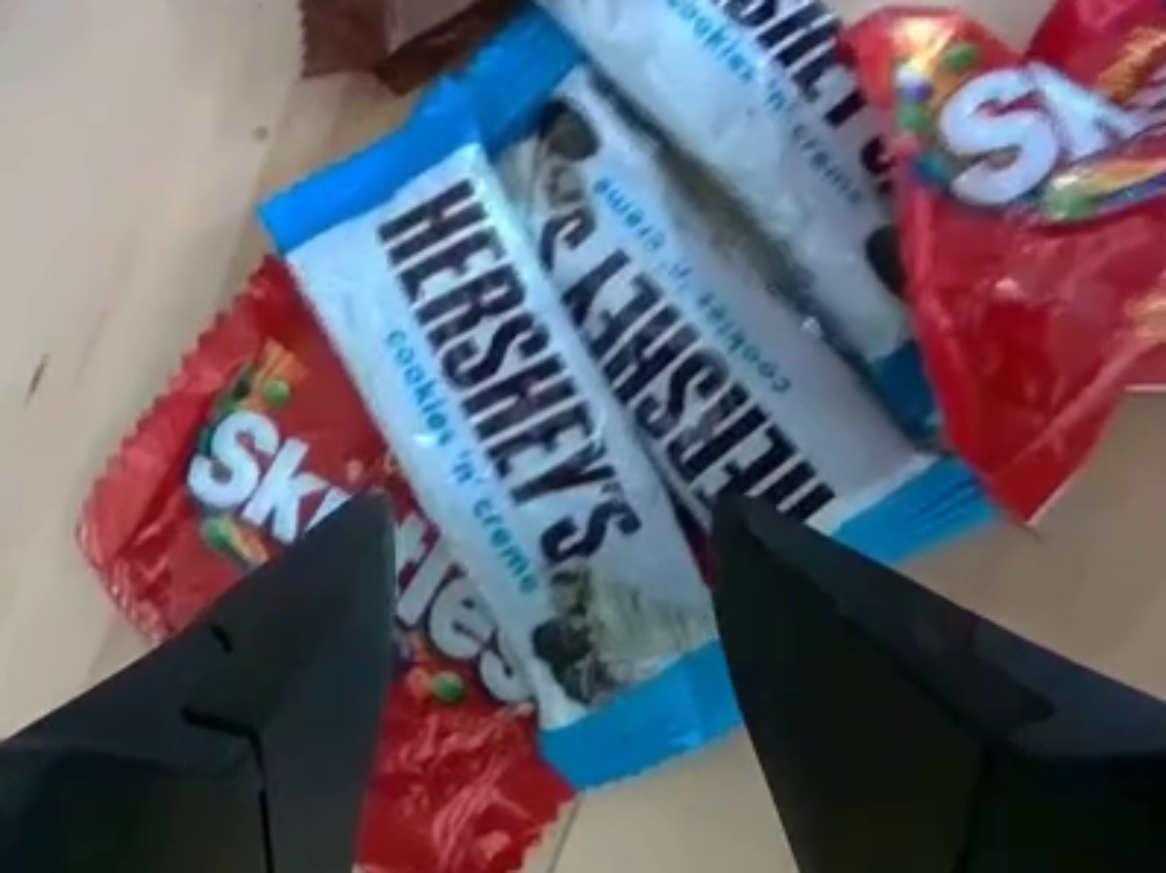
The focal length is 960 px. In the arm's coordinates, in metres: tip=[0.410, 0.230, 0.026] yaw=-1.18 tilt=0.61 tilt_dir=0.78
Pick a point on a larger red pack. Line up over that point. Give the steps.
Larger red pack: at (253, 449)
Going straight down, the gripper lands at: (591, 549)
Offset right in the picture: about -0.049 m
Offset up in the picture: about 0.015 m
Picture right, in the arm's axes = (cos(yaw), sin(yaw)) = (cos(-1.18), sin(-1.18)) = (0.381, -0.925)
Picture up, in the arm's axes = (-sin(yaw), cos(yaw)) = (0.925, 0.381)
Move = offset right * picture right + offset up * picture up = -0.049 * (0.381, -0.925) + 0.015 * (0.925, 0.381) = (-0.005, 0.051) m
Target = tip + move = (0.410, 0.230) + (-0.005, 0.051) = (0.405, 0.281) m
Distance to move = sqrt((-0.005)^2 + 0.051^2) = 0.051 m
Lined up before moving (within 0.02 m)? 0.051 >= 0.02, so no
